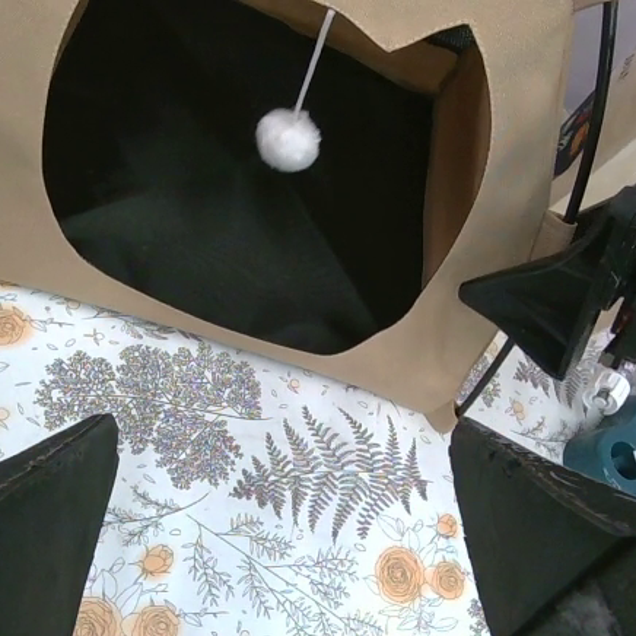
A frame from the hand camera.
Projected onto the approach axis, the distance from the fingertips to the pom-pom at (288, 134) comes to 25.7 cm.
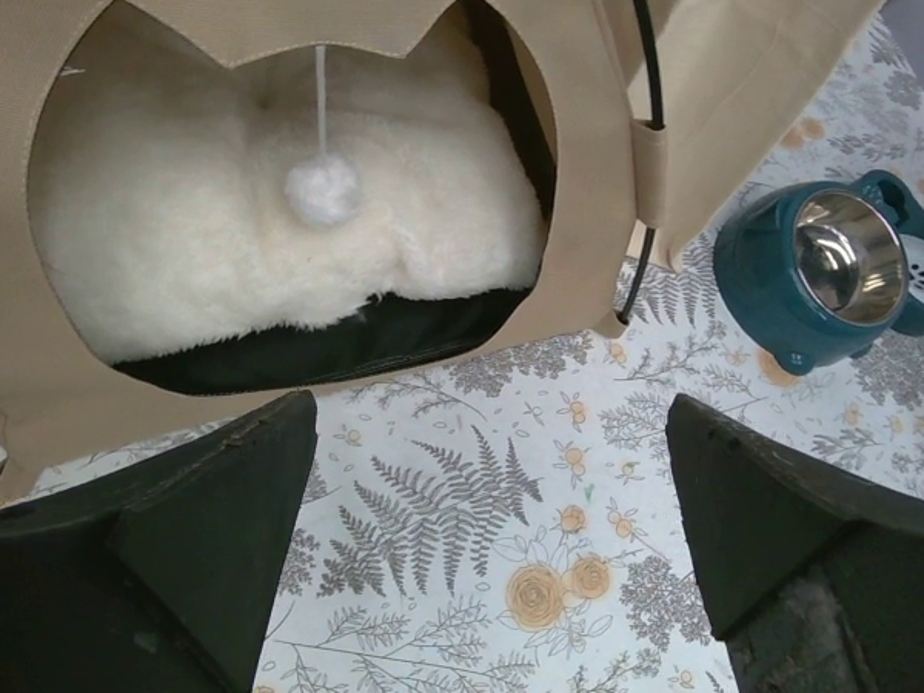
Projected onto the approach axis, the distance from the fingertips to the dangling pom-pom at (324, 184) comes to 17.4 cm.
